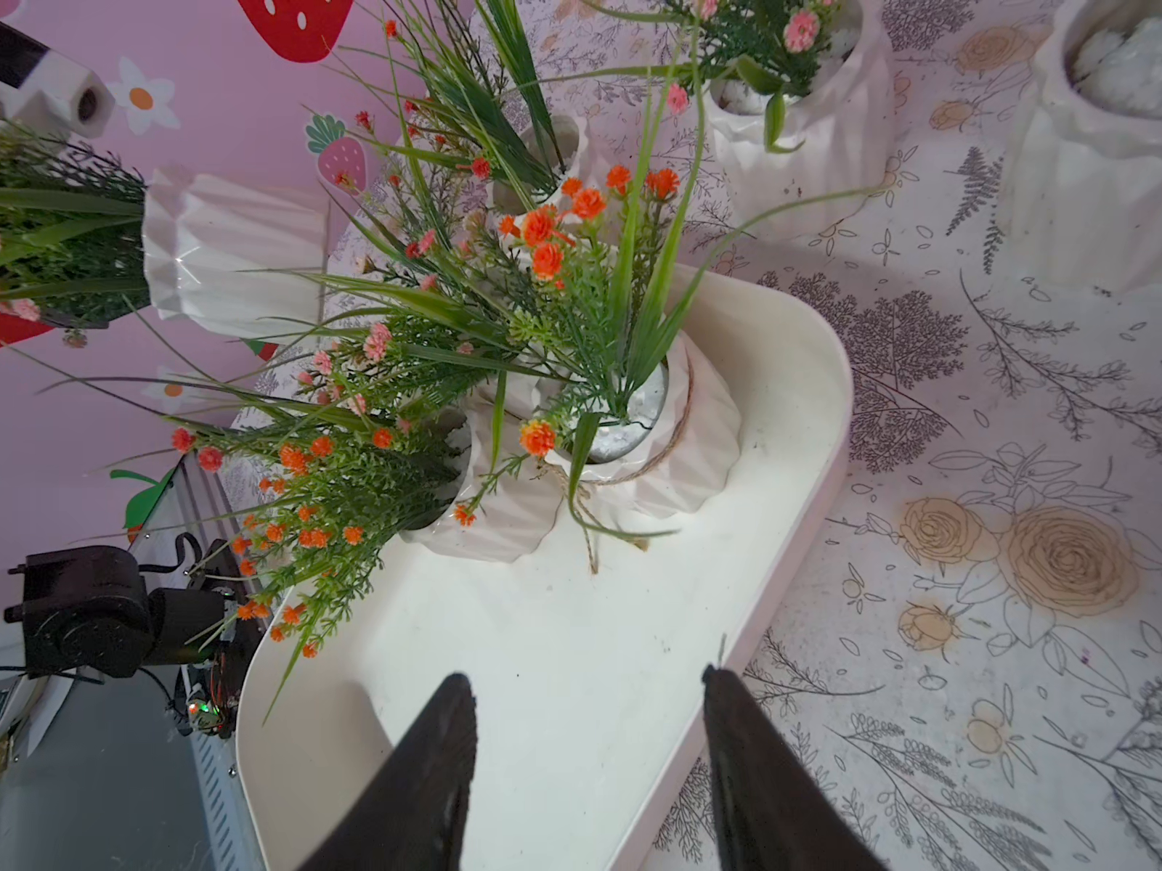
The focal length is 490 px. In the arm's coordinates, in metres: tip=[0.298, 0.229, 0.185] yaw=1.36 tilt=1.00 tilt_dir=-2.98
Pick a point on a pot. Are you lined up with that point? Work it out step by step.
Pot: pixel (223, 228)
Spot straight below the gripper: (768, 686)
Error right in the picture ≈ -0.194 m
Error up in the picture ≈ 0.190 m
Picture right, in the arm's axes = (cos(yaw), sin(yaw)) = (cos(1.36), sin(1.36)) = (0.209, 0.978)
Picture up, in the arm's axes = (-sin(yaw), cos(yaw)) = (-0.978, 0.209)
Move = error right × picture right + error up × picture up = -0.194 × (0.209, 0.978) + 0.190 × (-0.978, 0.209) = (-0.226, -0.150) m
Goal = tip + move = (0.298, 0.229) + (-0.226, -0.150) = (0.072, 0.079) m
Length of the move = √((-0.226)² + (-0.150)²) = 0.271 m
Lined up (within 0.02 m)? 0.271 ≥ 0.02, so no
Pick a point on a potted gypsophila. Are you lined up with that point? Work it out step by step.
Potted gypsophila: pixel (1147, 170)
Spot straight below the gripper: (768, 686)
Error right in the picture ≈ 0.159 m
Error up in the picture ≈ 0.147 m
Picture right, in the arm's axes = (cos(yaw), sin(yaw)) = (cos(1.36), sin(1.36)) = (0.209, 0.978)
Picture up, in the arm's axes = (-sin(yaw), cos(yaw)) = (-0.978, 0.209)
Move = error right × picture right + error up × picture up = 0.159 × (0.209, 0.978) + 0.147 × (-0.978, 0.209) = (-0.111, 0.186) m
Goal = tip + move = (0.298, 0.229) + (-0.111, 0.186) = (0.187, 0.415) m
Length of the move = √((-0.111)² + 0.186²) = 0.217 m
Lined up (within 0.02 m)? 0.217 ≥ 0.02, so no
